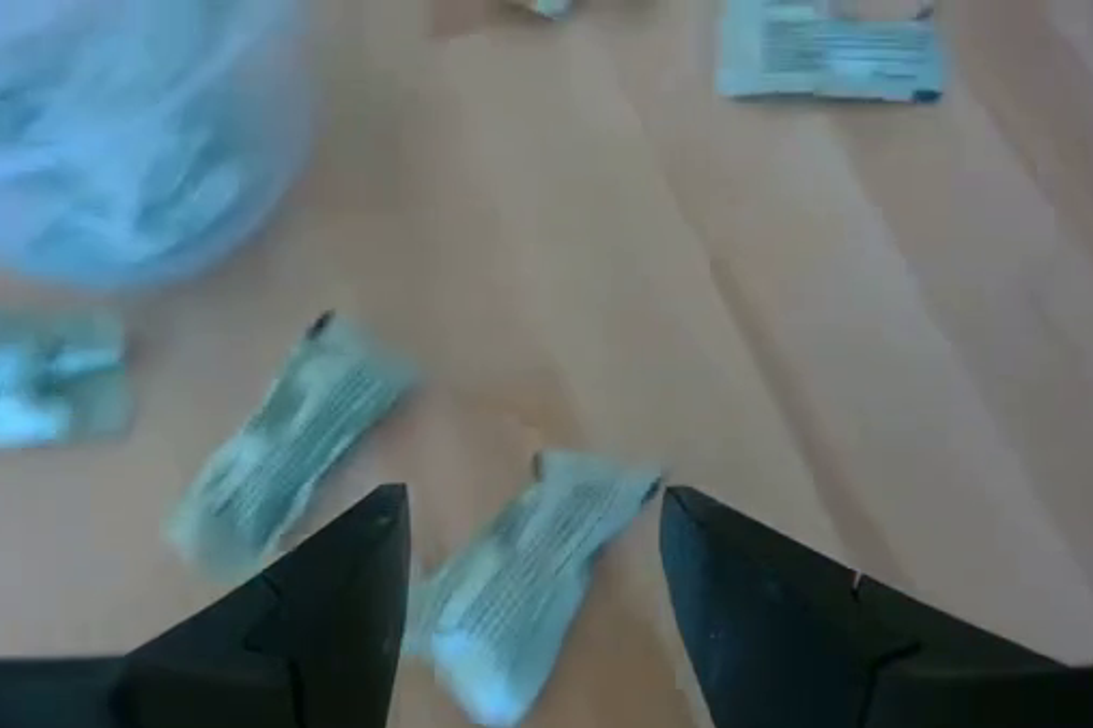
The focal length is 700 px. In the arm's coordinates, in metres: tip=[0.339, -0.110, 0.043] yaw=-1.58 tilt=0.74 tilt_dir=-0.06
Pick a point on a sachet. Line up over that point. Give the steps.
Sachet: at (521, 582)
Spot straight below the gripper: (521, 547)
Error right in the picture: about 0.000 m
Error up in the picture: about -0.007 m
Picture right, in the arm's axes = (cos(yaw), sin(yaw)) = (cos(-1.58), sin(-1.58)) = (-0.009, -1.000)
Picture up, in the arm's axes = (-sin(yaw), cos(yaw)) = (1.000, -0.009)
Move = error right * picture right + error up * picture up = 0.000 * (-0.009, -1.000) + (-0.007) * (1.000, -0.009) = (-0.007, 0.000) m
Target = tip + move = (0.339, -0.110) + (-0.007, 0.000) = (0.332, -0.110) m
Distance to move = sqrt((-0.007)^2 + 0.000^2) = 0.007 m
Already lined up (within 0.02 m)? 0.007 < 0.02, so yes
